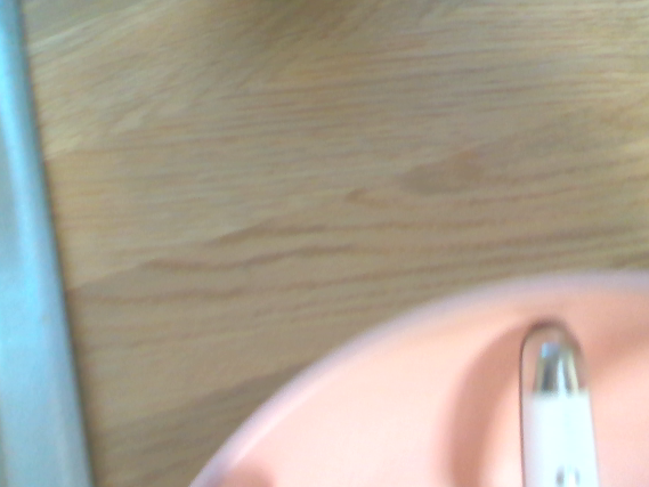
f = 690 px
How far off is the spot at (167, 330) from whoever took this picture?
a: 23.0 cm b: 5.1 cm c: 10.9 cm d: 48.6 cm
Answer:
a
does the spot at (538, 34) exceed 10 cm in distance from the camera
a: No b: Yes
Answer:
b
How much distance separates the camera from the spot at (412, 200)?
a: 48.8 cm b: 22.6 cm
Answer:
b
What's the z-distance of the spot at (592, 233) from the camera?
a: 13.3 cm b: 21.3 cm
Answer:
b
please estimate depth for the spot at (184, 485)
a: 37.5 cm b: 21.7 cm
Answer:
b
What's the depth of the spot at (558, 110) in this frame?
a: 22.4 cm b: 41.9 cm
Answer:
a
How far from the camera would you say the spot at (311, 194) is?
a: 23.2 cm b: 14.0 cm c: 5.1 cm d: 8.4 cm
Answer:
a
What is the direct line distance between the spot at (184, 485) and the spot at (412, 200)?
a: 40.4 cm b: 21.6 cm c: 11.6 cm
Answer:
c
